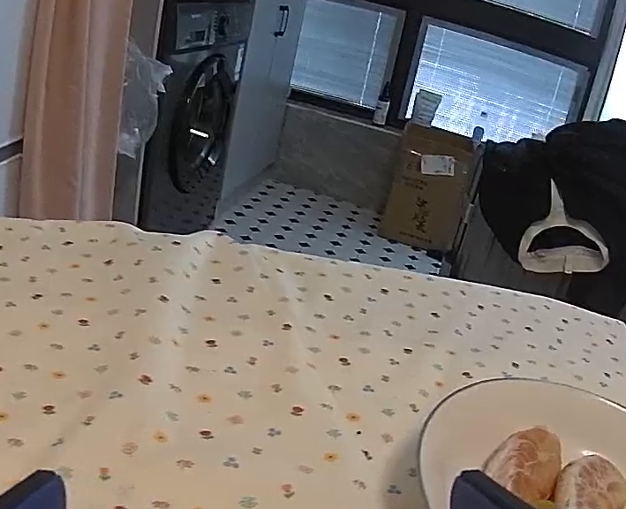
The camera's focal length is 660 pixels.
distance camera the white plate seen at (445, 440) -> 0.32 m.
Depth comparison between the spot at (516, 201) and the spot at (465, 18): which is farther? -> The spot at (465, 18).
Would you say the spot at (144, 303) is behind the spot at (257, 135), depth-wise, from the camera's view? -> Nope.
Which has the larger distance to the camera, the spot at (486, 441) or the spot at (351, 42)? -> The spot at (351, 42).
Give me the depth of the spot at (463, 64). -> 2.70 m.
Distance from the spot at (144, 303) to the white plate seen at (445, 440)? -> 0.21 m.
